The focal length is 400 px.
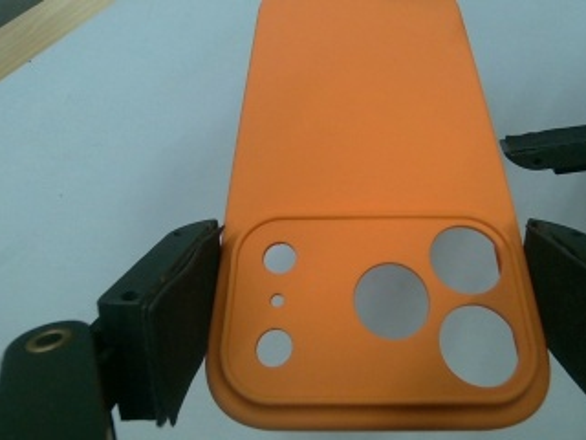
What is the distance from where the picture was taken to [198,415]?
0.203 m

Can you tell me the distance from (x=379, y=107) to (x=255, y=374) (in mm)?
73

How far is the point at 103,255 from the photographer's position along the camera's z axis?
251mm

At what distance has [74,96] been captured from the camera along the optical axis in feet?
1.040

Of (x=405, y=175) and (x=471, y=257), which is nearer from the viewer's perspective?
(x=405, y=175)

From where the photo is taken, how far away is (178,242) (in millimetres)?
82

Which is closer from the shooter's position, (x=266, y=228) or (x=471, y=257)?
(x=266, y=228)

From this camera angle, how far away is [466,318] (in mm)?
209

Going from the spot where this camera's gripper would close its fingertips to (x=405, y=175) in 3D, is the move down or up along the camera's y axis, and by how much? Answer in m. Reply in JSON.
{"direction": "up", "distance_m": 0.018}

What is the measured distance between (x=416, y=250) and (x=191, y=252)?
0.047 m

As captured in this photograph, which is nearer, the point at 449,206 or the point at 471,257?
the point at 449,206

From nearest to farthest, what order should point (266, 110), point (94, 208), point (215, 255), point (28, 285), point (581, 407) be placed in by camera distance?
point (215, 255)
point (266, 110)
point (581, 407)
point (28, 285)
point (94, 208)

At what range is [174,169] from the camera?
275 millimetres

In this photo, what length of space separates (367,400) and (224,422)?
6.04 inches

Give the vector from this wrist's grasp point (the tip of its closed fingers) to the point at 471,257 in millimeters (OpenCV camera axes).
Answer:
(85, 15, 113)

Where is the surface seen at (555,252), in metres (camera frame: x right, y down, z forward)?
(0.051, 0.006, 0.073)

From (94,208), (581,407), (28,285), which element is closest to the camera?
(581,407)

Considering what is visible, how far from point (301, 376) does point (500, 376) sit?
0.168 m

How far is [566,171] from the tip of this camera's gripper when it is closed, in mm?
91

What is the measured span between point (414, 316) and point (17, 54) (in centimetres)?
40.9

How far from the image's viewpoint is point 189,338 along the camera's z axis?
7.4cm

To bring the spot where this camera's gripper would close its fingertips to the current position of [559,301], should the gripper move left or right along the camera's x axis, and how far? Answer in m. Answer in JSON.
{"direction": "right", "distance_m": 0.032}

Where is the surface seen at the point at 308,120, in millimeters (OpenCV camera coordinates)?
(4, -26, 105)

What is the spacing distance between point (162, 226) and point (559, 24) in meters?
0.341

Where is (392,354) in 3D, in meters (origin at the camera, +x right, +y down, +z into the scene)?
(0.019, 0.025, 0.074)

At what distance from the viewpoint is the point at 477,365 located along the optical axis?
0.197 metres

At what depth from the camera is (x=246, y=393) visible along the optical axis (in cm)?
7.3
